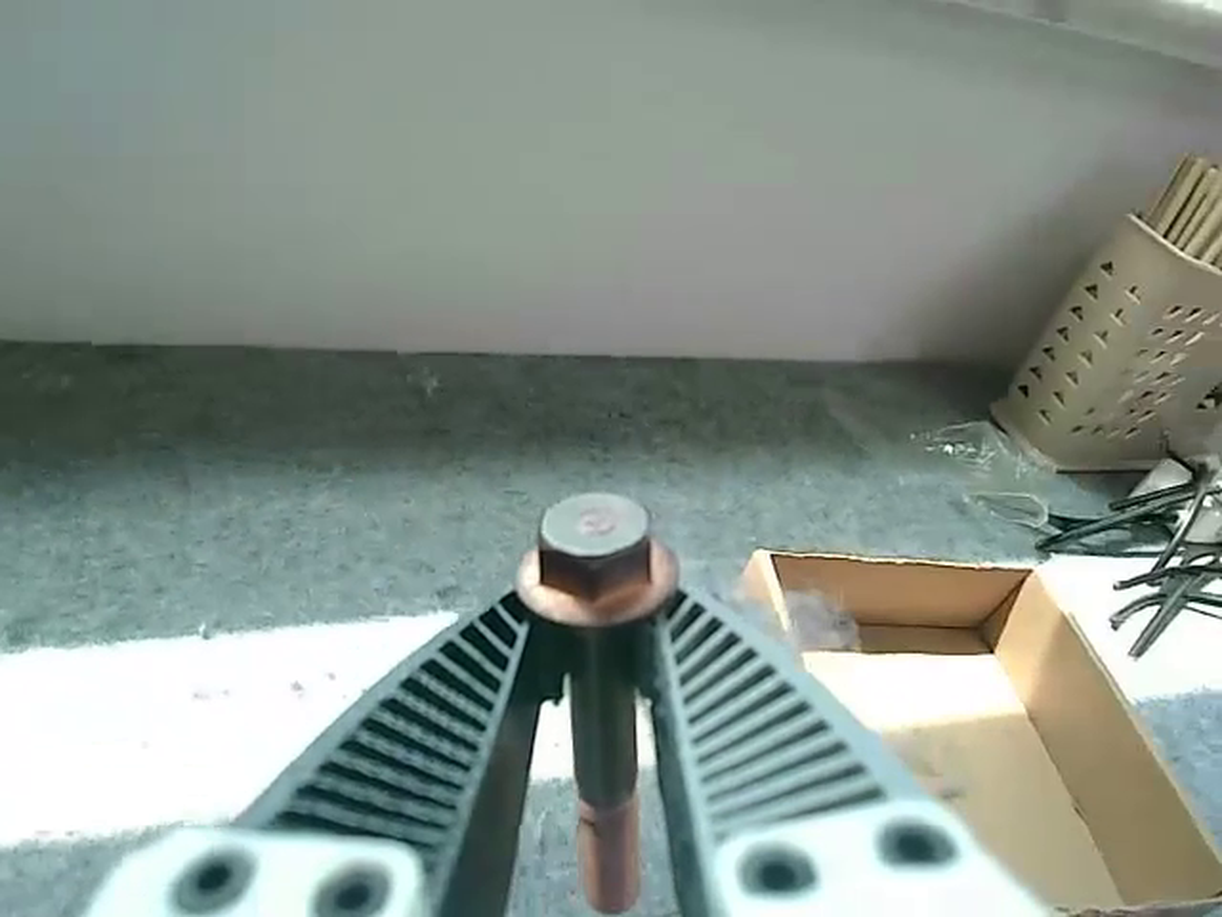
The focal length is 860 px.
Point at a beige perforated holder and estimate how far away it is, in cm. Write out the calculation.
Position in the image: (1127, 352)
Edge pixels: (1058, 467), (1195, 258)
Span in pixels = √((1195 - 1058)² + (467 - 258)²) = 250 px
Actual span ≈ 16.0 cm
Depth = focal length · actual span / span in pixels = 860 · 16.0 / 250 = 55.0 cm
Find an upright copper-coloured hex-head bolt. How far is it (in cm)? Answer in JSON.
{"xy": [596, 554], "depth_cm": 11.6}
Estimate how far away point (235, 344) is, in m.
0.467
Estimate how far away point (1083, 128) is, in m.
0.534
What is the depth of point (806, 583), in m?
0.397
